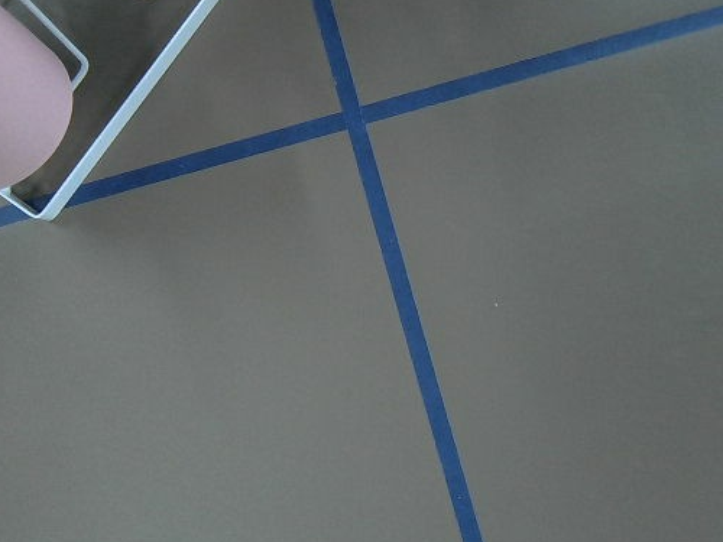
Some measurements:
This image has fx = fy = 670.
Q: Let me know whether pixel (211, 492) is farther from the camera than 20 centimetres. (Y/N)
A: Y
Q: Give me the depth of pixel (532, 38). No need to be exact. Don't use digits.
A: Thirty-six centimetres
Q: Compute the norm of the vector from pixel (579, 414) to pixel (532, 38). No need to be exact. Don't use digits.
A: Twenty centimetres
Q: What's the depth to pixel (46, 401)? No need to be exact. Don't use digits.
A: Thirty-six centimetres
Q: Looking at this photo, what's the depth of pixel (19, 109)? No need to be exact. Don't use digits.
A: Twenty-seven centimetres
Q: How far apart, point to point, are pixel (373, 226) and pixel (46, 401)? No need to be exact. Don't use digits.
A: Twenty centimetres
Q: Measure how far pixel (19, 109) and pixel (211, 492) are from each other. No need to be exact. Don't use digits.
A: Twenty-one centimetres
